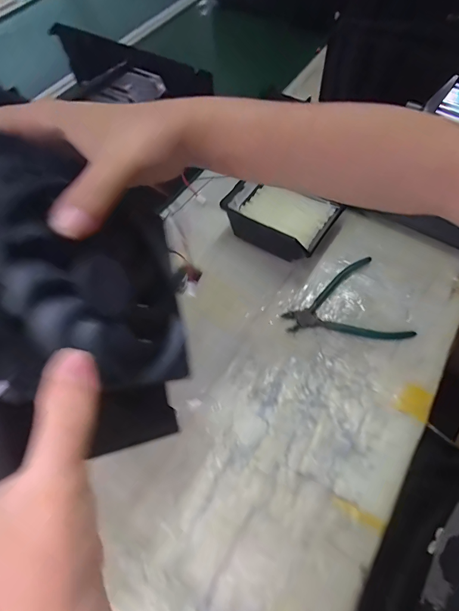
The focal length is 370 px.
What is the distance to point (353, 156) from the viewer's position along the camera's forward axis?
290 millimetres

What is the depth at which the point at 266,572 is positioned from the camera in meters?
0.331

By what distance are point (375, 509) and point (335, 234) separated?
31.3cm

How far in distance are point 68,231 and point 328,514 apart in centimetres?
33.0

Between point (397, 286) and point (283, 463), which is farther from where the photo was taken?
point (397, 286)

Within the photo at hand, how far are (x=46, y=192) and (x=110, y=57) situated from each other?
585 millimetres

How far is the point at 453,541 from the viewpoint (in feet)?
0.852

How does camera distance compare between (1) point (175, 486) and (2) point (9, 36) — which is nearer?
(1) point (175, 486)

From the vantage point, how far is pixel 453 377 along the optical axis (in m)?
1.081

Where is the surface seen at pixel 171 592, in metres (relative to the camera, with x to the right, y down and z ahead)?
(-0.050, 0.251, 0.327)

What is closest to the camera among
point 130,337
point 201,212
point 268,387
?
point 130,337

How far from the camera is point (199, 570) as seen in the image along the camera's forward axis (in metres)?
0.335

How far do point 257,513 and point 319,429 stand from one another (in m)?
0.102

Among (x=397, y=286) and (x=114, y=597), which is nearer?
(x=114, y=597)

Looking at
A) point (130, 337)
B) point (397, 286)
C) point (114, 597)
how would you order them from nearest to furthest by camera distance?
point (130, 337) → point (114, 597) → point (397, 286)

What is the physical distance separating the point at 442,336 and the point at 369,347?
8.5 centimetres

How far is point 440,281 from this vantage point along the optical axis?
477 mm

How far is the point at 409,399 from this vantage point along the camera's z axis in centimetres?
40.2

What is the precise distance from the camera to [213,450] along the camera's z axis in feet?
1.260

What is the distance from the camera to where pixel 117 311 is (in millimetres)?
220

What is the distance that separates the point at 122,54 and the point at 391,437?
0.695m

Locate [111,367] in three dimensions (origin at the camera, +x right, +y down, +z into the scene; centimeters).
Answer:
(-6.7, 3.5, 21.1)

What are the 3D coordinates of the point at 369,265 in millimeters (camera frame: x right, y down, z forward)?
(184, -53, 489)
